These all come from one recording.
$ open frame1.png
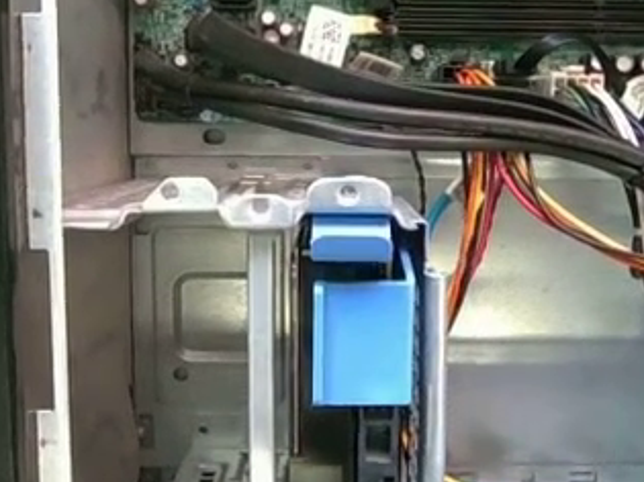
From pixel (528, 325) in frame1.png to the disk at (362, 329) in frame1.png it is 0.179 meters.
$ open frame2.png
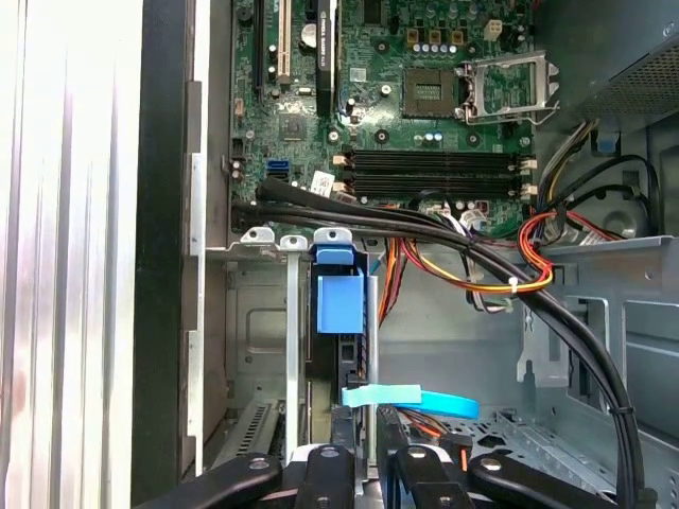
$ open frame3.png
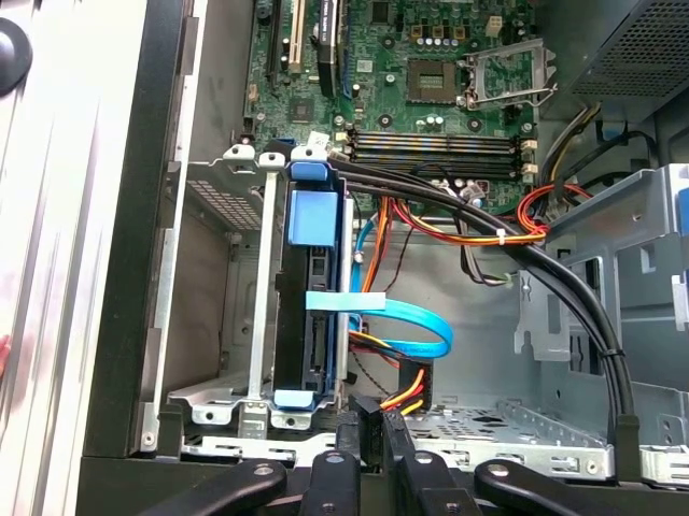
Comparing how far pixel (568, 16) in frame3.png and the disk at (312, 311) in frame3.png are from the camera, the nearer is the disk at (312, 311) in frame3.png.
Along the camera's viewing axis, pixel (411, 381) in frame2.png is 0.349 meters out.
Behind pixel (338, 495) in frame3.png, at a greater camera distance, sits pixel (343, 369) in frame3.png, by 0.109 meters.
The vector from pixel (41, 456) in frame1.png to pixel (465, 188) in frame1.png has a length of 0.144 meters.
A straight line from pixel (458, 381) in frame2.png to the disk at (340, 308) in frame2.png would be 0.205 meters long.
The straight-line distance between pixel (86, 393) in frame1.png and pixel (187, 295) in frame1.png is 0.077 meters.
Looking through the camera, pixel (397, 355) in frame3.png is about 0.229 meters away.
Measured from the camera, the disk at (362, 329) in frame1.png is 0.169 meters away.
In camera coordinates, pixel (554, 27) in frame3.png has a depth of 0.335 meters.
